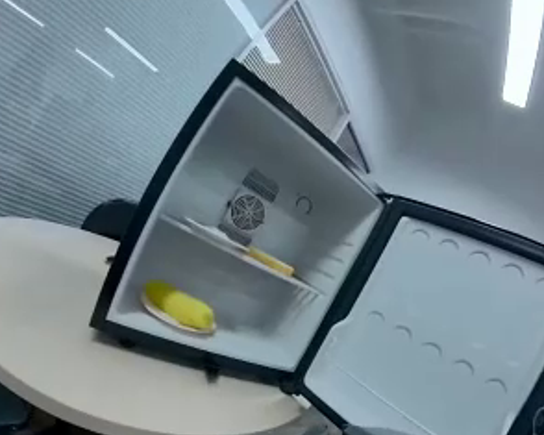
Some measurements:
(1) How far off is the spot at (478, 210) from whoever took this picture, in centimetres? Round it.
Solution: 240 cm
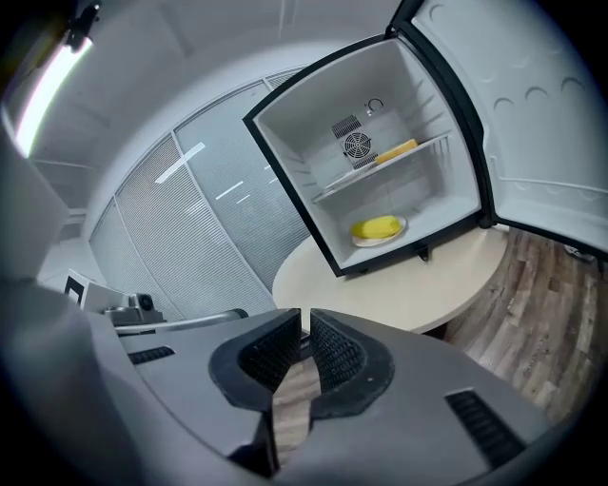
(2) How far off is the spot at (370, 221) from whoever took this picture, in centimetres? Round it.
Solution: 35 cm
